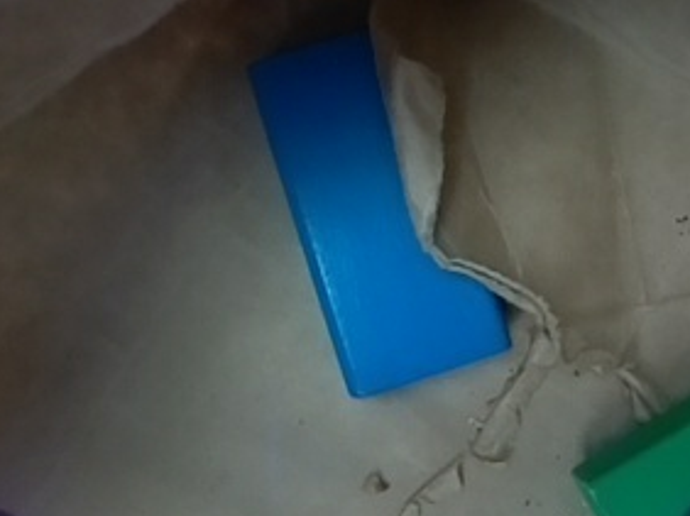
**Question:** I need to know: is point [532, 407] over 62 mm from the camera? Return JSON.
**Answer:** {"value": true}

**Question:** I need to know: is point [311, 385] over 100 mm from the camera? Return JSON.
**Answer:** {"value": true}

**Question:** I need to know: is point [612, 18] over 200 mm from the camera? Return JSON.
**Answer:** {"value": false}

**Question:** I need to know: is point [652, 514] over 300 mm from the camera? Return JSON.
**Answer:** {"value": false}

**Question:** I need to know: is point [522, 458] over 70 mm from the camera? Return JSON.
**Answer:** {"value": true}

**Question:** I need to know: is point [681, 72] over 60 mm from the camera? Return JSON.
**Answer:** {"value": true}

